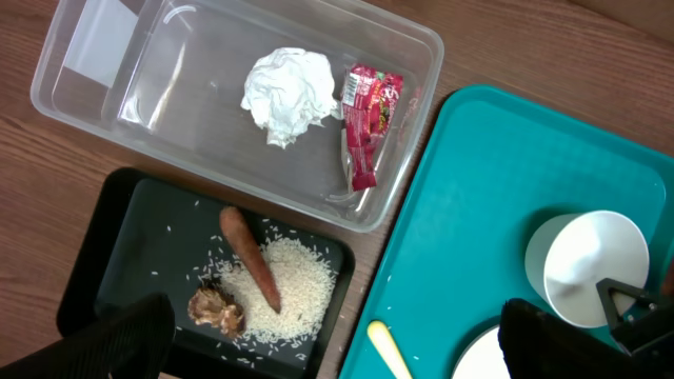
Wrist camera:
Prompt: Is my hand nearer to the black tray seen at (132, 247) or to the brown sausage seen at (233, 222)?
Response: the brown sausage

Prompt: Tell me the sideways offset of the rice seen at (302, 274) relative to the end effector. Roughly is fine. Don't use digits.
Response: left four centimetres

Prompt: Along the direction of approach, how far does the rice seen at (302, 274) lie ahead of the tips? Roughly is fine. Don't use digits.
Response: twenty-three centimetres

